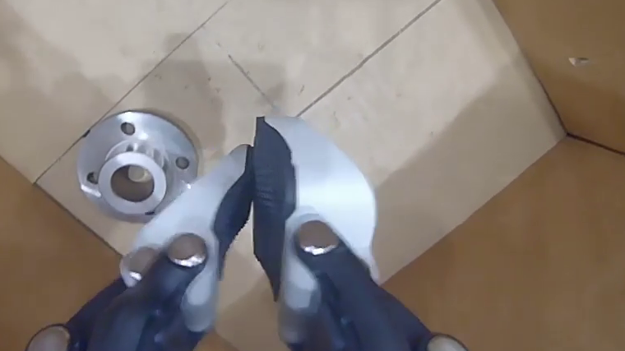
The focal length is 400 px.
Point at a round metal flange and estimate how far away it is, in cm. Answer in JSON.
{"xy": [136, 161], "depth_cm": 18.0}
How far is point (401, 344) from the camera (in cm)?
6.8
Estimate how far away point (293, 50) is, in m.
0.180
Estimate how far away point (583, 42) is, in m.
0.159
